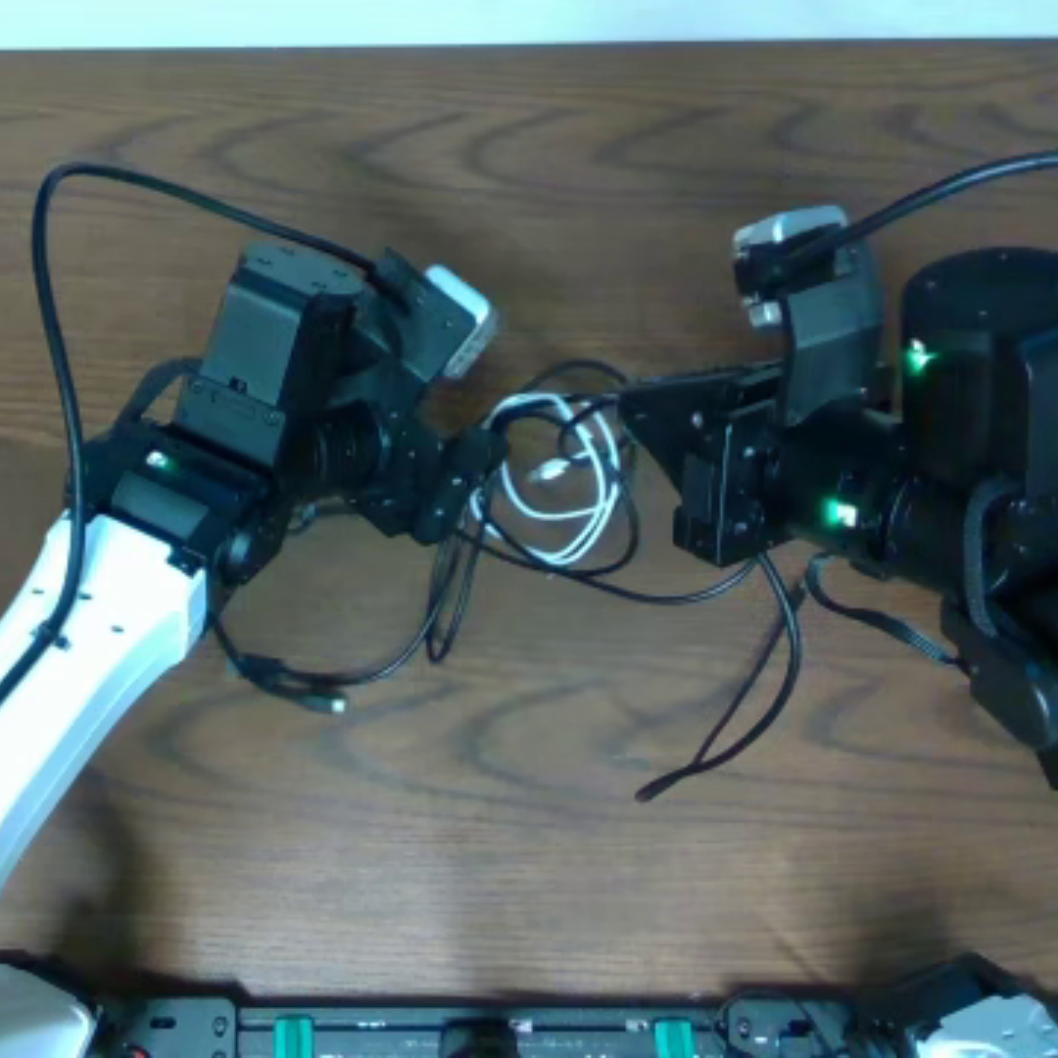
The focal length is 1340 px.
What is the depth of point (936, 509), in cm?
47.3
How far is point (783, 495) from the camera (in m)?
0.52
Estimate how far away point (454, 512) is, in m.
0.69
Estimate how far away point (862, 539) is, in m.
0.51
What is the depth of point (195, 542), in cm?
52.4
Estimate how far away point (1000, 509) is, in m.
0.43
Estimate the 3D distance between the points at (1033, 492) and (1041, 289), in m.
0.06
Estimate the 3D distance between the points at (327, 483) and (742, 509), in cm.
20.4
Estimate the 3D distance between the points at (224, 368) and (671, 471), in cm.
20.0
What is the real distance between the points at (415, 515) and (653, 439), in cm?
14.2
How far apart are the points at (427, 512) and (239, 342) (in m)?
0.18
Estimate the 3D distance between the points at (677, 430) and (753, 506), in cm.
7.9
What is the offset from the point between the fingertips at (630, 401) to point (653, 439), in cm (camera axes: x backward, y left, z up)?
1.8, -0.7, -1.9
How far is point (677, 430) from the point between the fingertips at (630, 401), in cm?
2.8
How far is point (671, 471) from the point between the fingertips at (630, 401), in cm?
4.6
